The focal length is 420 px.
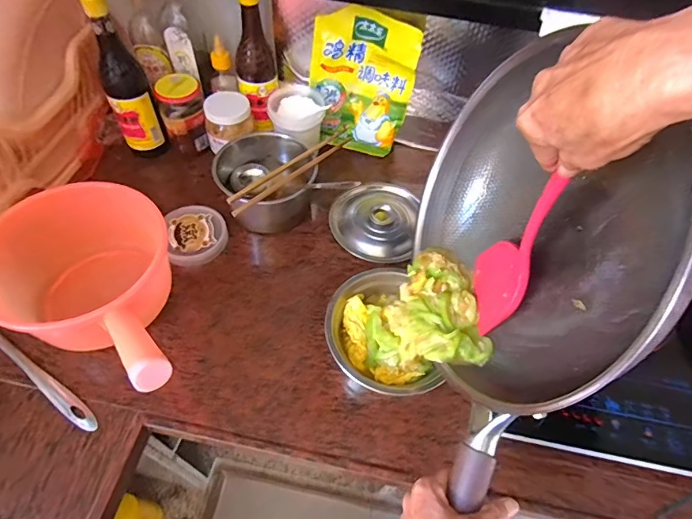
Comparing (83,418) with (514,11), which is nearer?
(83,418)

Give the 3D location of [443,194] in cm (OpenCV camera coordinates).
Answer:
(12.6, -8.5, 54.5)

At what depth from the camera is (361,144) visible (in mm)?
794

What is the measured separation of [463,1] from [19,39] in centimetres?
62.4

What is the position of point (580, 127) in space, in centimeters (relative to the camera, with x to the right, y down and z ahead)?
(12.1, -6.8, 21.8)

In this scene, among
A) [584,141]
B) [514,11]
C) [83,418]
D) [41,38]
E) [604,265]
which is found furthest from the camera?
[41,38]

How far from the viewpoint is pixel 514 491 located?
46.7cm

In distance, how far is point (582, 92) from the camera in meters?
0.211

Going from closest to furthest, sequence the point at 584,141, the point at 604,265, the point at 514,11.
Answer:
the point at 584,141, the point at 604,265, the point at 514,11

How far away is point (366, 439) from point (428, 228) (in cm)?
27.2

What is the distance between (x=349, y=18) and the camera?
0.657 meters

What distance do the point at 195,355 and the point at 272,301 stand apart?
0.399 ft

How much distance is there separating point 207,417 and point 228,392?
1.41 inches

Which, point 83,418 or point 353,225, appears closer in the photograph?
point 83,418

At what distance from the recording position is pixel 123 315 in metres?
0.454

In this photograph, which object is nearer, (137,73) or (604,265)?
(604,265)

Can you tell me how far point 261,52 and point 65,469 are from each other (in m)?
0.626

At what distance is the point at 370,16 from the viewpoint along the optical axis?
644 millimetres

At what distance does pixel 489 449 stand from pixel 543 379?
0.081 m

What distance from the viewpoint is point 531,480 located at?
475 millimetres

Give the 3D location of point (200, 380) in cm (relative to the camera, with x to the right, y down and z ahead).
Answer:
(-18.0, 15.0, 52.2)

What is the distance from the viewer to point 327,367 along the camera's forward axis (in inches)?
21.50

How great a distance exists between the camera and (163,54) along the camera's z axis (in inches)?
27.64
